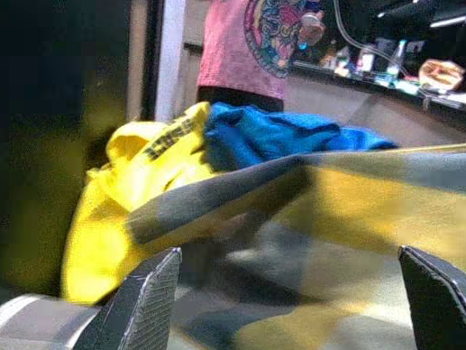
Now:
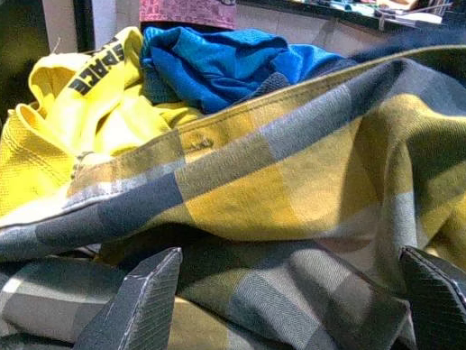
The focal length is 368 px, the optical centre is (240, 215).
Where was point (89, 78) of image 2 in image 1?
[159, 147]
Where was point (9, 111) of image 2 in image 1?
[87, 172]
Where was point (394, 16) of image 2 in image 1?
[437, 96]
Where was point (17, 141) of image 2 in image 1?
[93, 200]
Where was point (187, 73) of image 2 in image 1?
[247, 149]
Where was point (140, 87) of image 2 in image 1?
[200, 155]
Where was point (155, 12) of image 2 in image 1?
[211, 78]
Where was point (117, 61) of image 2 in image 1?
[184, 134]
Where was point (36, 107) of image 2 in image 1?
[110, 170]
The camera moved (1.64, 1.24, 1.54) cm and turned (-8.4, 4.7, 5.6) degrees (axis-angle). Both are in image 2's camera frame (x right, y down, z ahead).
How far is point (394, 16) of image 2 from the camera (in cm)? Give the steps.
Same point in image 1: (437, 96)
Lens distortion: small
Corrected for the turn = (437, 96) rotated by (8.4, -4.7, -5.6) degrees = (395, 21)
Parallax in y = 21 - 16 = 5 px, too small to triangulate
Estimated depth ~ 125.7 cm
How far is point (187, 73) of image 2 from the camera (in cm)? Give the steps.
Same point in image 1: (247, 149)
Lens distortion: small
Corrected for the turn = (247, 149) rotated by (8.4, -4.7, -5.6) degrees = (207, 92)
Parallax in x = 207 - 187 = 20 px
Pixels from centre = 207 - 240 = -33 px
Depth = (focal length * move right - pixels from centre * move ahead) / parallax = (368 * 1.64 - (-33) * 1.54) / 20 = (603.52 - (-50.82)) / 20 = 654.34 / 20 = 32.7 cm
